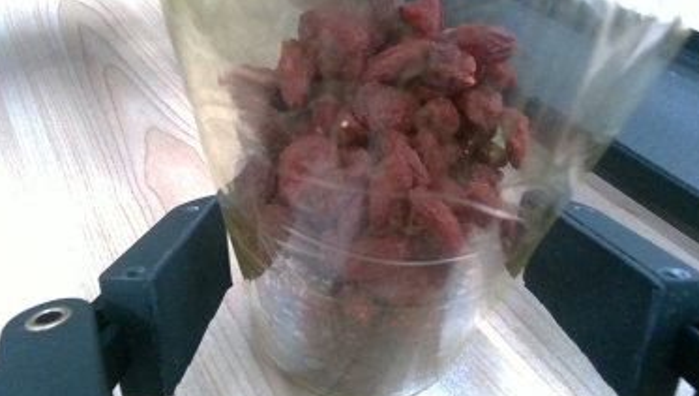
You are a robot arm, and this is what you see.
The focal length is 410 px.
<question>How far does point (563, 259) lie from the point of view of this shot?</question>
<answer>The depth is 8.5cm.</answer>
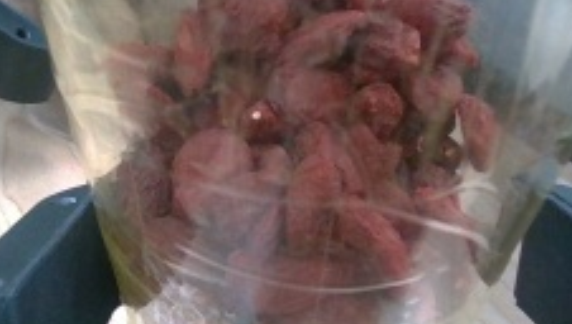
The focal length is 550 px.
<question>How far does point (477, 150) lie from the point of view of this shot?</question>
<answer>The depth is 7.0cm.</answer>
